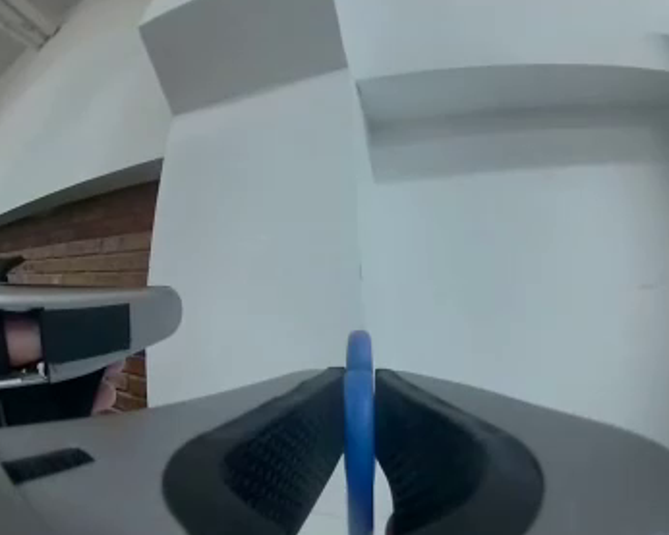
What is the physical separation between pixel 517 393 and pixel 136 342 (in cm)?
60.3

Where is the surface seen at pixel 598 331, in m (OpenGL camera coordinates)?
(0.511, -0.146, -0.447)

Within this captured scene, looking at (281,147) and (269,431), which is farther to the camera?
(281,147)

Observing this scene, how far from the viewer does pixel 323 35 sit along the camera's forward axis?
0.409 metres

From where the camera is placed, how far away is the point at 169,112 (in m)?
0.636

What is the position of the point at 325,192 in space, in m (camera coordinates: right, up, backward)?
(-0.014, 0.112, -0.427)

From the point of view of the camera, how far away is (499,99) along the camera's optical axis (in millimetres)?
491

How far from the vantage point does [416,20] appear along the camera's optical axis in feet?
1.491

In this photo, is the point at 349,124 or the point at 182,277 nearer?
the point at 349,124

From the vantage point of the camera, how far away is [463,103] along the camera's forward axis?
515mm

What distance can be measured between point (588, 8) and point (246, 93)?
0.792 meters

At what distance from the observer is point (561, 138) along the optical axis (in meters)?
0.490

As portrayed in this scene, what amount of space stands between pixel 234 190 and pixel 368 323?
0.306m

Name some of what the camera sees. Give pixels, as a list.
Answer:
- scissors (362, 483)

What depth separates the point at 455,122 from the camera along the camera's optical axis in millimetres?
560

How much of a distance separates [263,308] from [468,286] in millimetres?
373

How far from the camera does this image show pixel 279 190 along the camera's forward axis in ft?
1.475

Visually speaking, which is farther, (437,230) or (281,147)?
(437,230)
